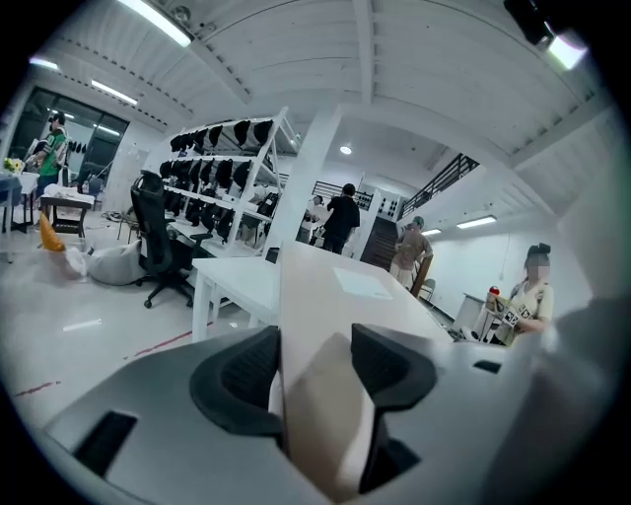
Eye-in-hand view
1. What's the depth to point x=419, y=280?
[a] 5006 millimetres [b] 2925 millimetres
[b] 2925 millimetres
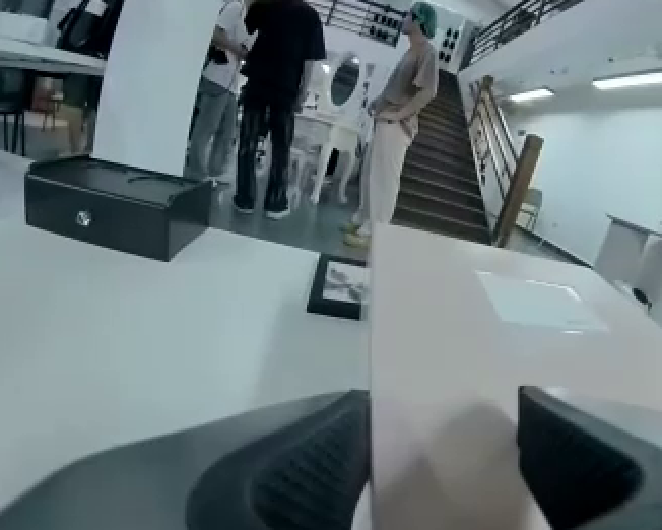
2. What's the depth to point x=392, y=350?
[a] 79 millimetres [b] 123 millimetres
[b] 123 millimetres
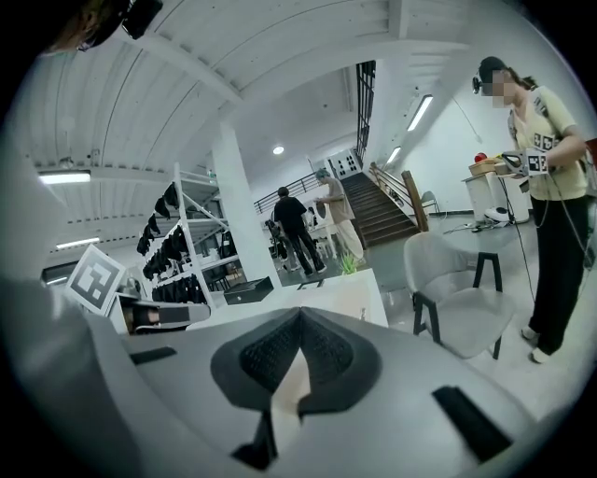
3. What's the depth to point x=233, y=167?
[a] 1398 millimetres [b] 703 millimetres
[a] 1398 millimetres
